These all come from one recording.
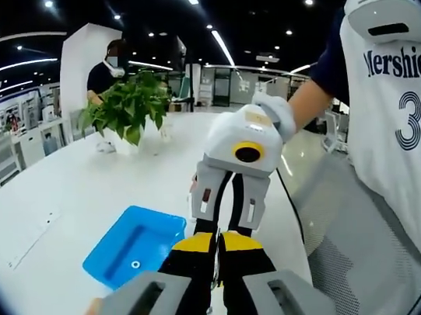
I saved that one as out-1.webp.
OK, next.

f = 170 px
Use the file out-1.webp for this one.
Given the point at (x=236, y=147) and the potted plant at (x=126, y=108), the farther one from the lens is the potted plant at (x=126, y=108).
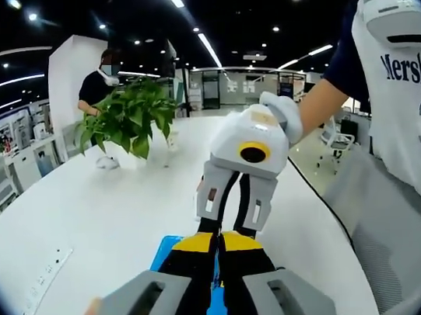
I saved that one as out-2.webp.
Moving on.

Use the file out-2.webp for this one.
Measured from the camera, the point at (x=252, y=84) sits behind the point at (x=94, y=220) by 4927 mm.
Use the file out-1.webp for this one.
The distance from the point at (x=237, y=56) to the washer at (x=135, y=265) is 5955 mm.
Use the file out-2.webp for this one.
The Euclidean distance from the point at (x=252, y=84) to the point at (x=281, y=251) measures 5854 mm.
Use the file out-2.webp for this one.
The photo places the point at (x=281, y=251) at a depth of 240 mm.
